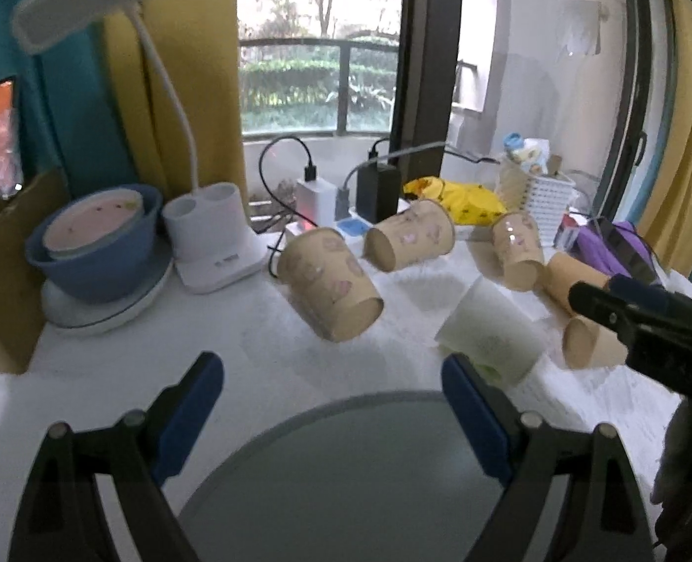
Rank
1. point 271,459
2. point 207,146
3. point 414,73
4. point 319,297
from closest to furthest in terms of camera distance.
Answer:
point 271,459, point 319,297, point 207,146, point 414,73

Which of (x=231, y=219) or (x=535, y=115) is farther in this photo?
(x=535, y=115)

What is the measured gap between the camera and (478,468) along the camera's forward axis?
0.170 m

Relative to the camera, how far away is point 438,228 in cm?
32.3

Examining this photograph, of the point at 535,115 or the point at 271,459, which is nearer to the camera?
the point at 271,459

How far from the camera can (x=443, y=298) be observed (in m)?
0.314

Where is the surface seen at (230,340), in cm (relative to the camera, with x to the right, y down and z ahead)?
(-10.1, 5.3, 24.9)

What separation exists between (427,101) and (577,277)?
1.071ft

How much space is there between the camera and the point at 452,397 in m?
0.102

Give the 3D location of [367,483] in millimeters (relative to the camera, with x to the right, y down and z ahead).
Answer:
(15, 132, 164)

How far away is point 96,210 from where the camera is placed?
0.261 m

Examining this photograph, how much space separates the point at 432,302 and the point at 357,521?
223 mm

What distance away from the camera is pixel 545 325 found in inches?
11.29

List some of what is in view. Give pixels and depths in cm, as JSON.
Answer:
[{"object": "blue bowl", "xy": [91, 249], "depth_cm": 18.4}, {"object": "patterned cup", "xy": [330, 286], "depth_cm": 23.8}, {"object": "grey round plate", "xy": [356, 490], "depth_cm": 16.0}]

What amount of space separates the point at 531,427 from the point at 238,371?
0.213 m

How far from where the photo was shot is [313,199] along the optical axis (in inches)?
12.20

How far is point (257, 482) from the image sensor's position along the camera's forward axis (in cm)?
15.7

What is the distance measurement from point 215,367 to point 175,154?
275mm
